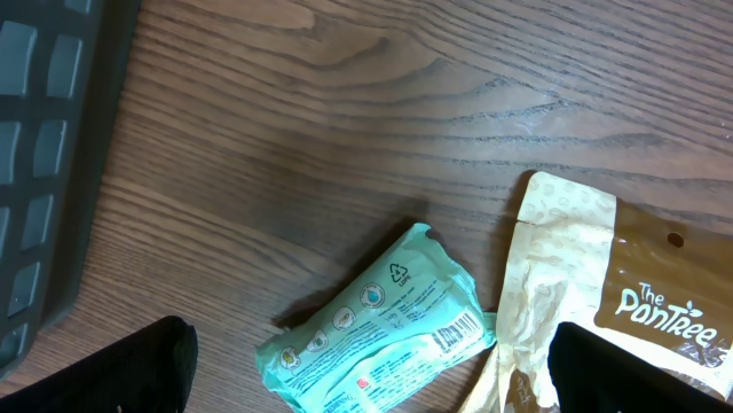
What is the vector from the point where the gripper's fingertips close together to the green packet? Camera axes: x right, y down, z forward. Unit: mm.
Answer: 20, 28, 100
